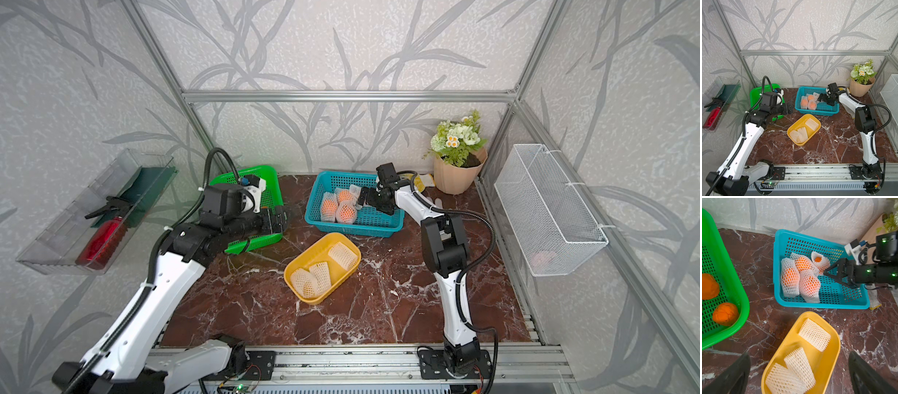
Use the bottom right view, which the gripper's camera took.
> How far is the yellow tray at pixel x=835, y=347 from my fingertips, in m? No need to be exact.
0.31
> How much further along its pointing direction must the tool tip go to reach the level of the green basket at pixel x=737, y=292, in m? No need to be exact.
0.19
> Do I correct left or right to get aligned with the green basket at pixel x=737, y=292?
left
